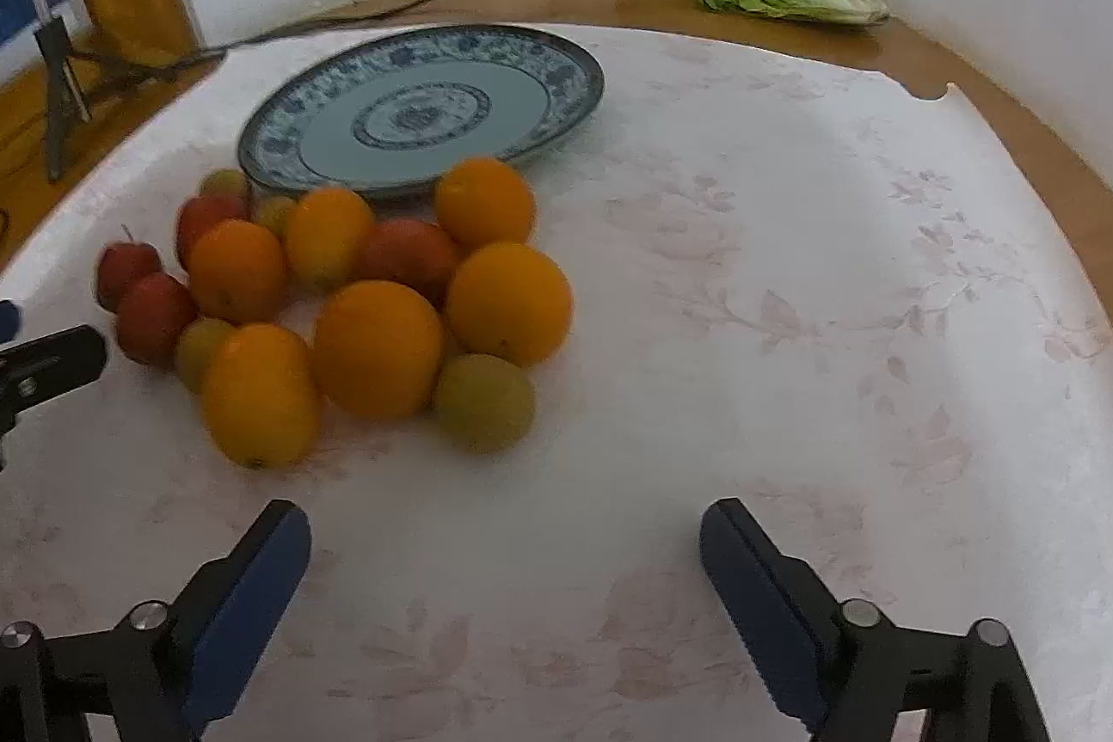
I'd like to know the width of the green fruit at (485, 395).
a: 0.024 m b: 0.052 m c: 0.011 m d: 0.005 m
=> a
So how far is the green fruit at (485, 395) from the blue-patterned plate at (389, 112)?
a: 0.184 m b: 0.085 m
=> a
